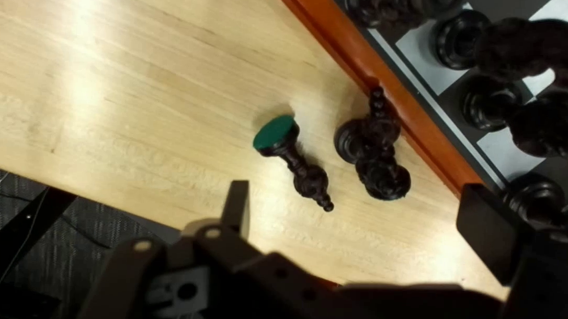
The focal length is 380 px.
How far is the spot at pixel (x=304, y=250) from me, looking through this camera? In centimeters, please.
The range from the camera to the spot at pixel (x=304, y=250) is 27.2cm.
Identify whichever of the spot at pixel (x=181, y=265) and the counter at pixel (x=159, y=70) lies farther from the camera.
Of the pair the spot at pixel (x=181, y=265) and the counter at pixel (x=159, y=70), the one farther out is the counter at pixel (x=159, y=70).
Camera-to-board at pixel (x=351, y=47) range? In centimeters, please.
The camera depth at the board at pixel (x=351, y=47) is 20.3cm.
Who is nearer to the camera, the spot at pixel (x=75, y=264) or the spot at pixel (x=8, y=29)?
Between the spot at pixel (x=75, y=264) and the spot at pixel (x=8, y=29), the one that comes first in depth is the spot at pixel (x=8, y=29).
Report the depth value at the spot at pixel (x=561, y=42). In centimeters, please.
The range from the camera to the spot at pixel (x=561, y=42) is 12.3cm.
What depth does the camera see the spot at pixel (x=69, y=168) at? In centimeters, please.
The range from the camera to the spot at pixel (x=69, y=168) is 24.1cm.
